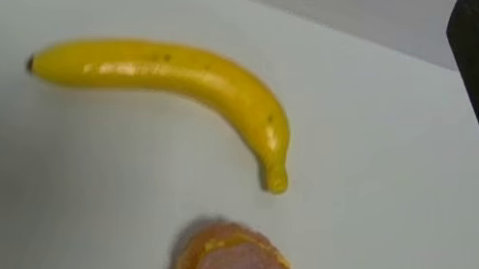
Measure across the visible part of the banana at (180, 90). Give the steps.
Physical span ≈ 16.7 cm
Endpoints: (78, 40), (287, 144)
Apparent span = √((287 - 78)² + (144 - 40)²) = 233 px
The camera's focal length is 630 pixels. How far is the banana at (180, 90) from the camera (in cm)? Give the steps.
Distance = focal length · physical span / apparent span = 630 · 16.7 / 233 = 45.2 cm
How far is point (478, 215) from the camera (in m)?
0.472
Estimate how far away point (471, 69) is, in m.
0.110
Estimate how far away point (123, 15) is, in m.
0.519
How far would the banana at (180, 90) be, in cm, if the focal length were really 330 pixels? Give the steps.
Distance = focal length · physical span / apparent span = 330 · 16.7 / 233 = 23.7 cm
